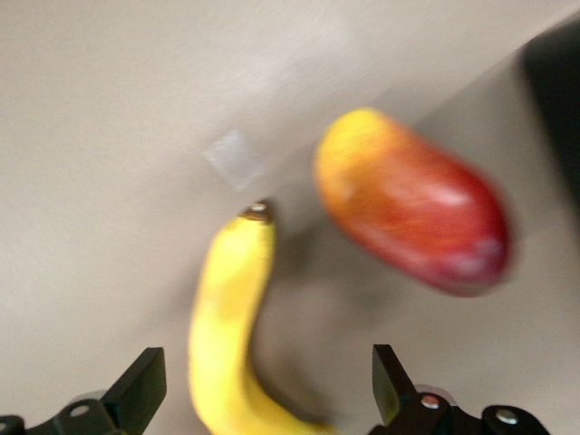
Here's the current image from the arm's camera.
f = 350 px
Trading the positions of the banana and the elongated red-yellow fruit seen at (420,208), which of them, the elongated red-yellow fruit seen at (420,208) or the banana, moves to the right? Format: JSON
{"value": "the banana"}
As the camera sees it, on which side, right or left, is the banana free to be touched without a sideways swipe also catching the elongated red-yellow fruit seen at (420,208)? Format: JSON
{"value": "left"}
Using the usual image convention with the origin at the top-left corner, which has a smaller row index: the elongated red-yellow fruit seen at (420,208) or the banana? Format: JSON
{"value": "the elongated red-yellow fruit"}
